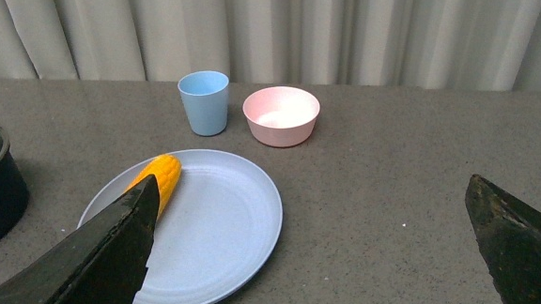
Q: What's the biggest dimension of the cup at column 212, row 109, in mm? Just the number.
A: 104
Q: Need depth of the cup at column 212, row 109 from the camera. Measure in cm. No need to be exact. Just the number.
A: 56
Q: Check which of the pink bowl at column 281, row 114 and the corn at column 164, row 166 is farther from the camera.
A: pink bowl
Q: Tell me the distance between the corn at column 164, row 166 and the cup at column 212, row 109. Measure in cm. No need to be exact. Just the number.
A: 13
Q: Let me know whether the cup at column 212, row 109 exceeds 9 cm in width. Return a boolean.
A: False
